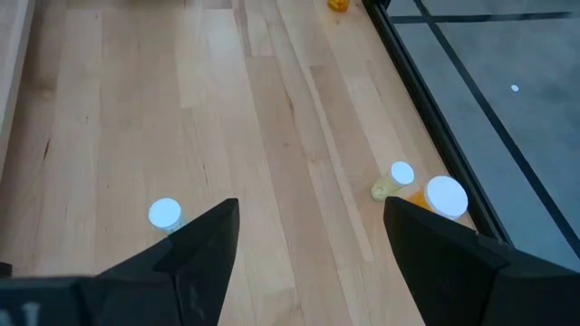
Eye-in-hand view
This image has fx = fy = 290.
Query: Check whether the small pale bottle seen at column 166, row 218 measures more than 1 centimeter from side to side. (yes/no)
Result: yes
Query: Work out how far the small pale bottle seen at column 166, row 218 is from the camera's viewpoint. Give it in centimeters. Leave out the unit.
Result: 25.1
